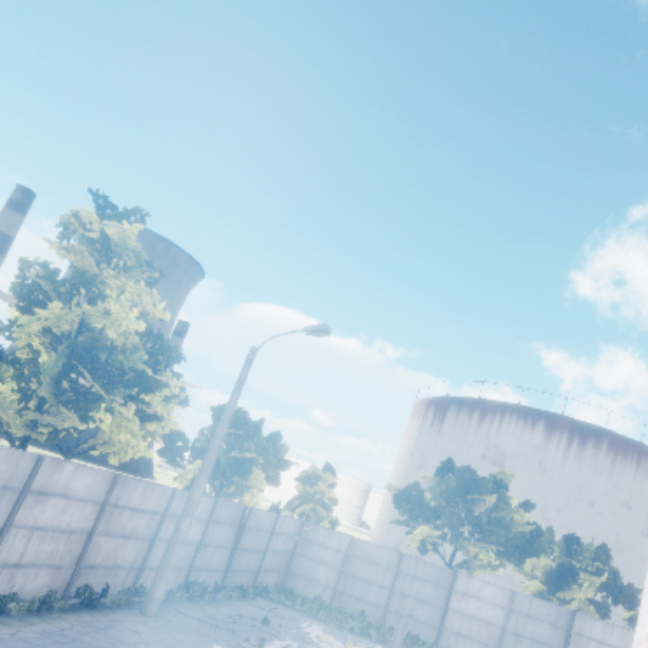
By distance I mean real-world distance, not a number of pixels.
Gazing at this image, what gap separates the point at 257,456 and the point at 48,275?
13.9 metres

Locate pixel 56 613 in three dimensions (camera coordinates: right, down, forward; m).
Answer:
(-6.84, 7.63, 14.79)

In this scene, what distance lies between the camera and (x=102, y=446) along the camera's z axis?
85.5ft

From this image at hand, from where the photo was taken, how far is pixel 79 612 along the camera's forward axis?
15.4 m

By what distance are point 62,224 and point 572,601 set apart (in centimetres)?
2994

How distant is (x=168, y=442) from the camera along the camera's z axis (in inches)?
1149

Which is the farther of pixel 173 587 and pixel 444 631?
pixel 444 631

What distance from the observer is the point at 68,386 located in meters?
16.8

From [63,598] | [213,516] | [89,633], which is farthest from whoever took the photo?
[213,516]

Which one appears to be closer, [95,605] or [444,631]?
[95,605]

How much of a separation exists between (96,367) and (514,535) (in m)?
21.9

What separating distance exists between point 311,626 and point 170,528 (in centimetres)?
728

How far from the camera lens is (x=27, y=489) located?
568 inches

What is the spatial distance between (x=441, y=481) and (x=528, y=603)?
292 inches

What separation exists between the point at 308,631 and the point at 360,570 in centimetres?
768

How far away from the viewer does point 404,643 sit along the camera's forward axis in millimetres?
23550

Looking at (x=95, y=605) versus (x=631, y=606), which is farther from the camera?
(x=631, y=606)

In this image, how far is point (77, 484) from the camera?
1597cm

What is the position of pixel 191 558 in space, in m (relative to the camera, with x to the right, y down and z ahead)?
(-4.94, 9.02, 21.20)

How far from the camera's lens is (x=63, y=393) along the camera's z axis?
53.9 feet

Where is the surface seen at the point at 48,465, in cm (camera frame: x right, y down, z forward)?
(-691, 375, 1507)

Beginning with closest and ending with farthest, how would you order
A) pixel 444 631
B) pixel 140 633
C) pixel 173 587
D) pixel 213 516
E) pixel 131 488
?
pixel 140 633, pixel 131 488, pixel 173 587, pixel 213 516, pixel 444 631

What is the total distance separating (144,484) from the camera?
59.8ft
